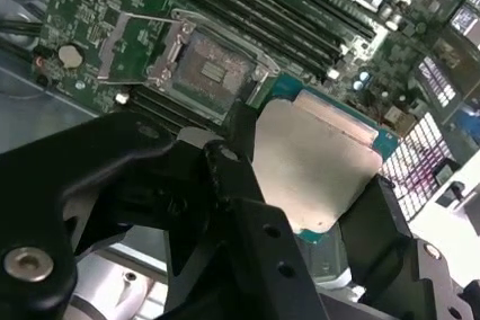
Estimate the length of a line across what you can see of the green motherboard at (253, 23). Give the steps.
True size ≈ 33.2 cm
Endpoints: (45, 23), (446, 23)
Apparent size = 446 - 45 = 401 px
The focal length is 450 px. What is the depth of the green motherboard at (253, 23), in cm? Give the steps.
Distance = focal length × true size / apparent size = 450 × 33.2 / 401 = 37.3 cm
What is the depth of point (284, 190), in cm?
14.8
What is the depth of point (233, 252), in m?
0.082
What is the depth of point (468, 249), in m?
0.508
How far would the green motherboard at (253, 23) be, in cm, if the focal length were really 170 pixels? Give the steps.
Distance = focal length × true size / apparent size = 170 × 33.2 / 401 = 14.1 cm
